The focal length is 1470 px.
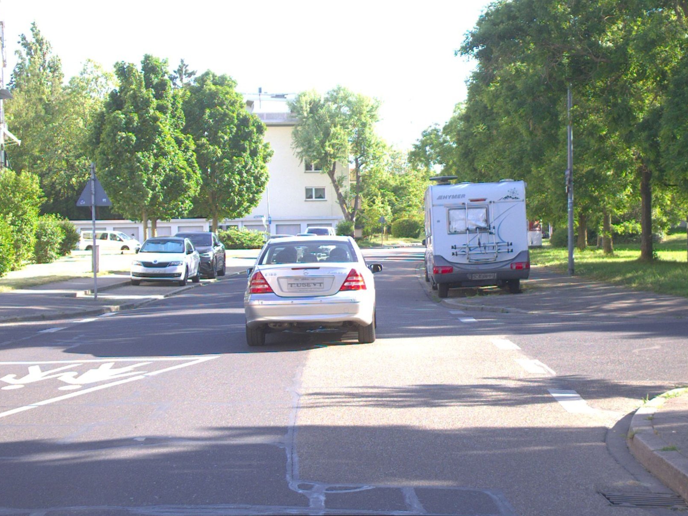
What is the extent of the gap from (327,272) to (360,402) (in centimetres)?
503

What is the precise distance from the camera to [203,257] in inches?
1796

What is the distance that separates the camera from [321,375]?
15625 millimetres

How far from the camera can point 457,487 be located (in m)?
9.18

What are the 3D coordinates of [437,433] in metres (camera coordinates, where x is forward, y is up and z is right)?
(11.40, -1.35, 0.73)

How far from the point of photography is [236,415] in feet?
40.7

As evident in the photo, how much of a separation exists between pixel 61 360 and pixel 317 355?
3182mm

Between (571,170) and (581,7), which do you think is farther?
(571,170)

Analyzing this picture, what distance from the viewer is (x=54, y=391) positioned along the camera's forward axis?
47.3 ft

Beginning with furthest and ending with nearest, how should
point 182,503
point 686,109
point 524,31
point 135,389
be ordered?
point 524,31 → point 686,109 → point 135,389 → point 182,503

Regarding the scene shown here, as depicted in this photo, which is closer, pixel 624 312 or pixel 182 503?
pixel 182 503

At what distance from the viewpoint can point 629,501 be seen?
29.6ft

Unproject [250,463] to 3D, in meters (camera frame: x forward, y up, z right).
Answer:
(9.83, -1.36, -0.62)

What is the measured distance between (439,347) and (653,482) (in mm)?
9326

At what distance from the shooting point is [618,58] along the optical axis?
3554 centimetres

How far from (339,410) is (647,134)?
2405 centimetres

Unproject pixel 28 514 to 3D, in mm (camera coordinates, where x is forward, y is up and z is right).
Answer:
(8195, -1414, -1757)

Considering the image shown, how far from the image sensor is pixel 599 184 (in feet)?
140

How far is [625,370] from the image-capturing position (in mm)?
15797

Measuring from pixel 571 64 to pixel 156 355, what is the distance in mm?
20283

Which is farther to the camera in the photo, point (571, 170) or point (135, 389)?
point (571, 170)

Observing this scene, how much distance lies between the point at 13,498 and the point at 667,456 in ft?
14.0

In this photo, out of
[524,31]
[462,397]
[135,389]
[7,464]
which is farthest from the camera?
[524,31]
